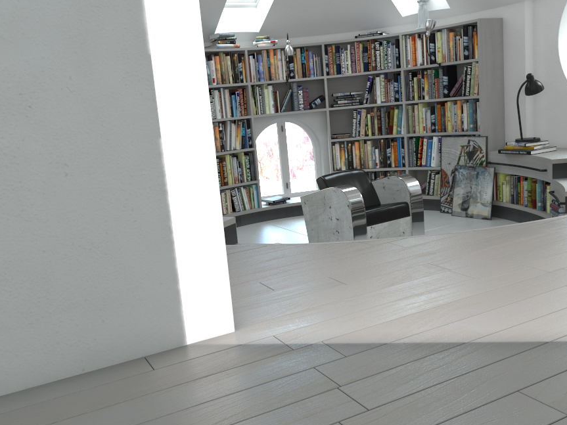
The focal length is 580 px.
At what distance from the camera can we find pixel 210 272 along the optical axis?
1787 millimetres

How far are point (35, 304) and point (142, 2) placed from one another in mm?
871

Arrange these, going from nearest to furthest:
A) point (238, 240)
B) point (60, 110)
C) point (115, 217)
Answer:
point (60, 110) → point (115, 217) → point (238, 240)

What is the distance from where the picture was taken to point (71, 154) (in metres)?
1.55

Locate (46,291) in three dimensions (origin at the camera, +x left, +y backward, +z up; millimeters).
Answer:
(643, -1566, -215)

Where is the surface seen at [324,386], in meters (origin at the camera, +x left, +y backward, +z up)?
(-0.10, -1.45, -0.43)

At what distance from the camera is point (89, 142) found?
5.15 ft

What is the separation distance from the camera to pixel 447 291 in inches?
80.6

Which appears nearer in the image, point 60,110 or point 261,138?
point 60,110

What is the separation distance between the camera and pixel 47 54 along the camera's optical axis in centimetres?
149

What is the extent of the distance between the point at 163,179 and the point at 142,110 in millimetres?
203

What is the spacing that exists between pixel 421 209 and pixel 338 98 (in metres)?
2.39

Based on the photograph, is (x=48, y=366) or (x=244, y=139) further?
(x=244, y=139)

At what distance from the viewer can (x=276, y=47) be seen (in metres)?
6.83

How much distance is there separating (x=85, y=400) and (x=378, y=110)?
5.97 m

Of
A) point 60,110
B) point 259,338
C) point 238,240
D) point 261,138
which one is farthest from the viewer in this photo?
point 261,138

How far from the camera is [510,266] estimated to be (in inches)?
89.4

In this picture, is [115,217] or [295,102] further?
[295,102]

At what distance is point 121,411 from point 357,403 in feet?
1.86

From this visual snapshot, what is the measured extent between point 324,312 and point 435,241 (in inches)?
39.1

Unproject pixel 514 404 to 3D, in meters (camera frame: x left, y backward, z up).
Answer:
(-0.51, -1.30, -0.42)

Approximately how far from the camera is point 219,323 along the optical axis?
1.82m

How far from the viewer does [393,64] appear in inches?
266
